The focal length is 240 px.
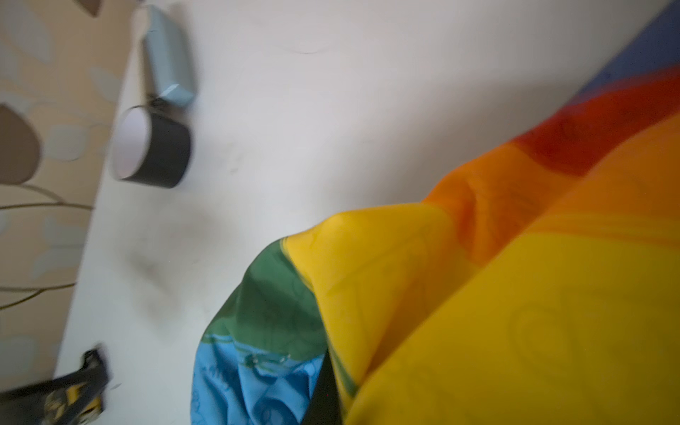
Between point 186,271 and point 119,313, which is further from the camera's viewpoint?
point 119,313

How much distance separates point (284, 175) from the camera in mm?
247

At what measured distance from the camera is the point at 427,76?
7.82 inches

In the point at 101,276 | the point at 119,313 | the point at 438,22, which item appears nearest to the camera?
the point at 438,22

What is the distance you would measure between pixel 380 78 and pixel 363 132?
1.89 inches

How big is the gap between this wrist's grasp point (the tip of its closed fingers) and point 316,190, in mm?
152

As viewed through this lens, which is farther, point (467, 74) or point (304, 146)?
point (304, 146)

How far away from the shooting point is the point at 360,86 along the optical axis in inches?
8.82

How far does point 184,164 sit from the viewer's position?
29.8cm

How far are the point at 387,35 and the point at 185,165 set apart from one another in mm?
274

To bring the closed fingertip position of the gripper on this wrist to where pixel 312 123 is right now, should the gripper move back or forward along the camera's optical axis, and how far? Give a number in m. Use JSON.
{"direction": "forward", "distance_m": 0.147}

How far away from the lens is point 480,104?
17.9 centimetres

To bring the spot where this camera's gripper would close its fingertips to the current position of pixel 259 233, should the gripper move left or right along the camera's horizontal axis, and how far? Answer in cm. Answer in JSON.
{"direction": "left", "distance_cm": 9.2}

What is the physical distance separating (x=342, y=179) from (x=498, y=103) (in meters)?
0.132

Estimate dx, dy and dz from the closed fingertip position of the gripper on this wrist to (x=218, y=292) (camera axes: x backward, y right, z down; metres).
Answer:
(-0.171, -0.144, 0.039)

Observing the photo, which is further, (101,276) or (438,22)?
(101,276)

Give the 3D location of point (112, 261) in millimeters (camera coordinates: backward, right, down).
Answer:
(-366, -363, 79)

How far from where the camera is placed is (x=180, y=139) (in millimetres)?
293

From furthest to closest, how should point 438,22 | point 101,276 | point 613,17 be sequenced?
point 101,276 > point 438,22 > point 613,17

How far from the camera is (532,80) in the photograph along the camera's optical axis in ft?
0.549

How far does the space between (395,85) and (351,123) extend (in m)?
0.049

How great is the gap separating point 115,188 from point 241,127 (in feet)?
0.931

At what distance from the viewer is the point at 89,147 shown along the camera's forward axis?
17.21 inches

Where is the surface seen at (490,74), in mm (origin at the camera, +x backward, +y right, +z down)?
(-179, 107, -93)

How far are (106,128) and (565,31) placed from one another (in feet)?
2.215

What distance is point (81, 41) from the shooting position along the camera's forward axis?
1.341 feet

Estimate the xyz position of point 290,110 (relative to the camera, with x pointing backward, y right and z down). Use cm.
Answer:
(-25.6, -6.2, -9.7)
